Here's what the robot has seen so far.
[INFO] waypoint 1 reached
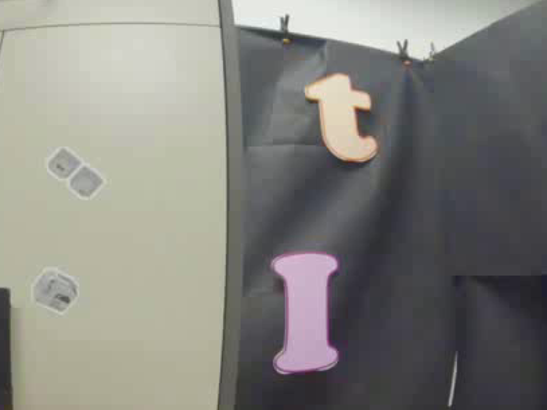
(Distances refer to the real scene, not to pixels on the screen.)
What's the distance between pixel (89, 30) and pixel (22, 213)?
The estimated distance from pixel (22, 213) to pixel (89, 30) is 259 mm.
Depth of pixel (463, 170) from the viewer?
Along the camera's viewing axis, pixel (463, 170) is 1155 mm out.
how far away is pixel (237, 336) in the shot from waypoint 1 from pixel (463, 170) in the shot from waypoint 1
Taking depth into account, pixel (463, 170) in the shot from waypoint 1 and pixel (237, 336) in the shot from waypoint 1 are 987 mm apart.
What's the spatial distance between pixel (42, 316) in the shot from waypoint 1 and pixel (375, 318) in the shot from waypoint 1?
The Euclidean distance from pixel (42, 316) in the shot from waypoint 1 to pixel (375, 318) in the shot from waypoint 1 measures 883 mm.
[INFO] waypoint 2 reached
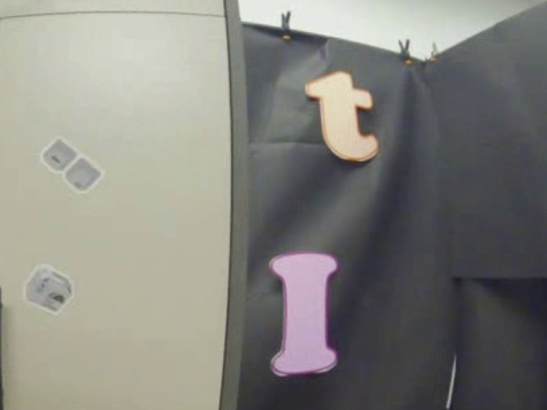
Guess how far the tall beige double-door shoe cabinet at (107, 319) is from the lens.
From the viewpoint of this photo, the tall beige double-door shoe cabinet at (107, 319) is 356 mm away.
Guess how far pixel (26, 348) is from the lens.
Pixel (26, 348) has a depth from the camera of 328 mm.
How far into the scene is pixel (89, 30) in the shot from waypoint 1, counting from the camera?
The range from the camera to pixel (89, 30) in the shot from waypoint 1 is 439 mm.
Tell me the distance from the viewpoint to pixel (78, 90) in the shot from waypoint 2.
The range from the camera to pixel (78, 90) in the shot from waypoint 2 is 393 mm.
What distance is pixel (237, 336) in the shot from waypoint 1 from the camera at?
The camera sees pixel (237, 336) in the shot from waypoint 1 at a depth of 409 mm.
